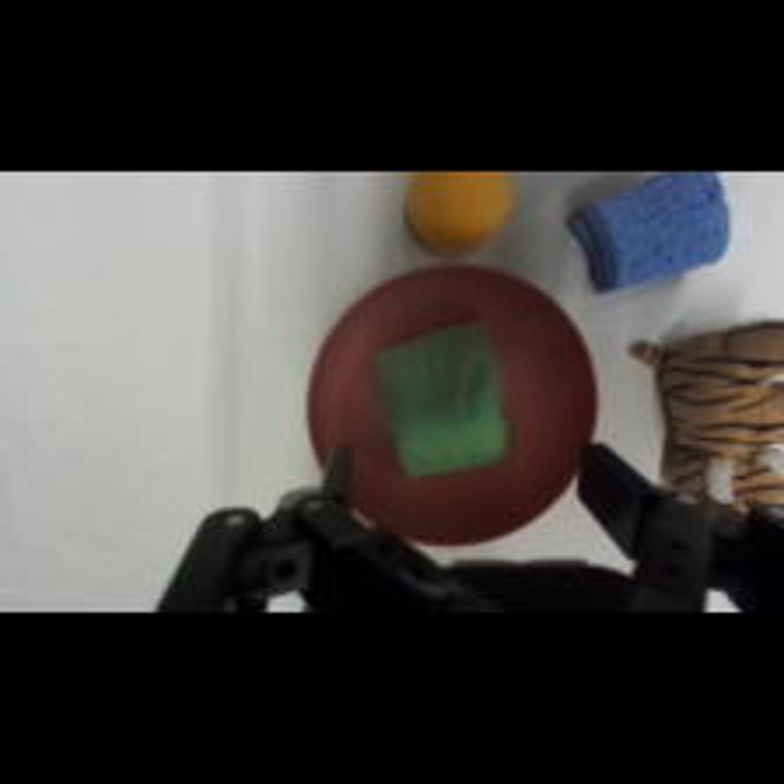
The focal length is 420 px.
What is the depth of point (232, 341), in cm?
31.2
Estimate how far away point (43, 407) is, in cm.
32.5
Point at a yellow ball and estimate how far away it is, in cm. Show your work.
Location: (453, 211)
Endpoints: (411, 211), (505, 211)
Apparent span = 505 - 411 = 94 px
Real span ≈ 5.5 cm
Distance = focal length × real span / apparent span = 420 × 5.5 / 94 = 24.6 cm
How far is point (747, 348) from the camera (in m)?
0.250
